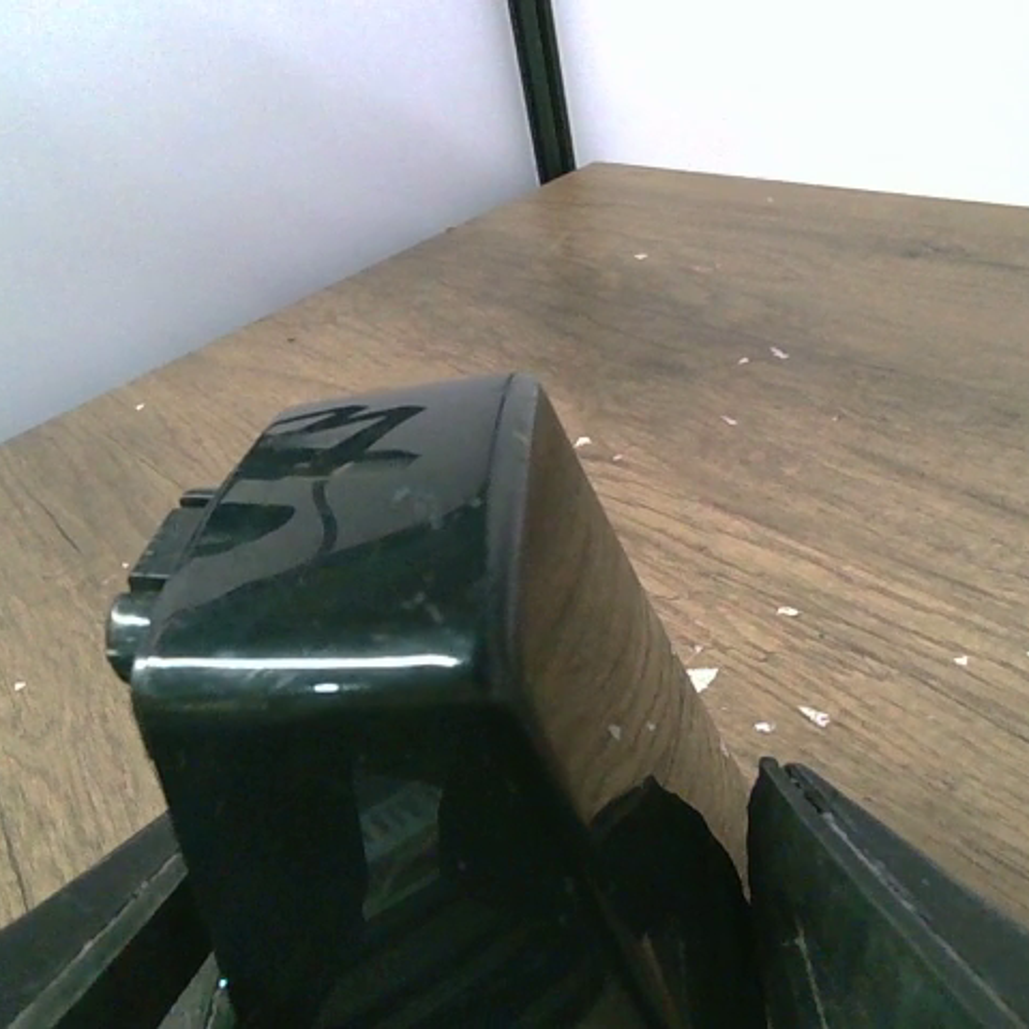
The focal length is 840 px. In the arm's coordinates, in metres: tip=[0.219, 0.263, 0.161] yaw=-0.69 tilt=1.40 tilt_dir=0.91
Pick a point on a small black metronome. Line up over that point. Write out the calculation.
Small black metronome: at (401, 622)
Where the gripper would land: (517, 816)
Offset right in the picture ≈ 0.002 m
Offset up in the picture ≈ -0.018 m, after correcting for the viewing angle (in raw pixels, the point is above the landing spot)
Picture right, in the arm's axes = (cos(yaw), sin(yaw)) = (cos(-0.69), sin(-0.69)) = (0.771, -0.637)
Picture up, in the arm's axes = (-sin(yaw), cos(yaw)) = (0.637, 0.771)
Move = offset right * picture right + offset up * picture up = 0.002 * (0.771, -0.637) + (-0.018) * (0.637, 0.771) = (-0.010, -0.015) m
New position = tip + move = (0.219, 0.263) + (-0.010, -0.015) = (0.209, 0.248) m
Distance to move = sqrt((-0.010)^2 + (-0.015)^2) = 0.018 m
Lined up before moving (within 0.02 m)? 0.018 < 0.02, so yes
